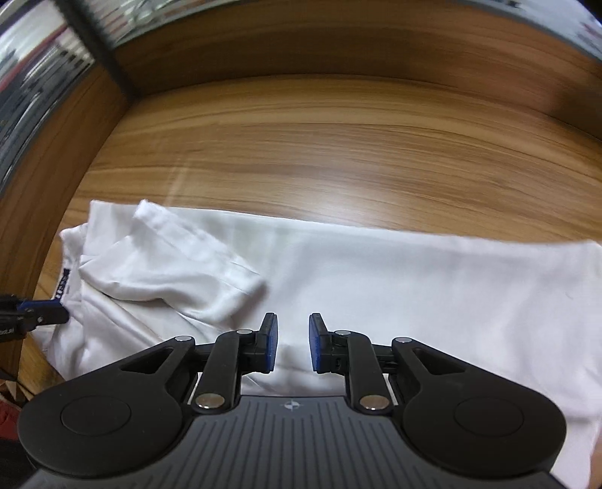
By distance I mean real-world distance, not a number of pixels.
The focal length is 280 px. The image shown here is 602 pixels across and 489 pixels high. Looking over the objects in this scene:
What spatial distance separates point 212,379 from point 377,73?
405 mm

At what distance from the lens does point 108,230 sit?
0.986 feet

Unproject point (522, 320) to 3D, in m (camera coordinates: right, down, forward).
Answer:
(0.181, 0.051, 0.167)

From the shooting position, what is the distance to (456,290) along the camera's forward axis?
19.1cm

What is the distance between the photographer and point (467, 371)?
0.065m

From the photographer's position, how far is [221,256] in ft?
0.819

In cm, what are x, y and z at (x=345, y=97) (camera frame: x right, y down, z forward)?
(6.7, -20.4, 32.2)

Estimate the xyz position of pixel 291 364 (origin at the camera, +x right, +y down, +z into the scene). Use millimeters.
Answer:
(-2, 80, 199)

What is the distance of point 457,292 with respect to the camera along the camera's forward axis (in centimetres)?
19.0

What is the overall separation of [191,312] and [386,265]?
0.553ft

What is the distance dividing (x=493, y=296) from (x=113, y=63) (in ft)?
2.118

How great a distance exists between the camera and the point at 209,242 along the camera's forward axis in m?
0.258

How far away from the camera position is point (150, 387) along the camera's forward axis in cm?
5.7

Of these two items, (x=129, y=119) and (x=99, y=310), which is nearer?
(x=99, y=310)

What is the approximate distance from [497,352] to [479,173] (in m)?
0.184

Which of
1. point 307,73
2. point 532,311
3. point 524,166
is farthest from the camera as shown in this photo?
point 307,73

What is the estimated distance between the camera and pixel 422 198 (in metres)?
0.251

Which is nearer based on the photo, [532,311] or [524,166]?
[532,311]

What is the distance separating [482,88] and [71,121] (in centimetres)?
64.1

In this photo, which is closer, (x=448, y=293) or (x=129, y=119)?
(x=448, y=293)

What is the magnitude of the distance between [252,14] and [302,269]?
0.349 m

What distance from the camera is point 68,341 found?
254 mm

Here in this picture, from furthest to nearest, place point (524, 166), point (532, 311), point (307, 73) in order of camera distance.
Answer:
point (307, 73) > point (524, 166) > point (532, 311)
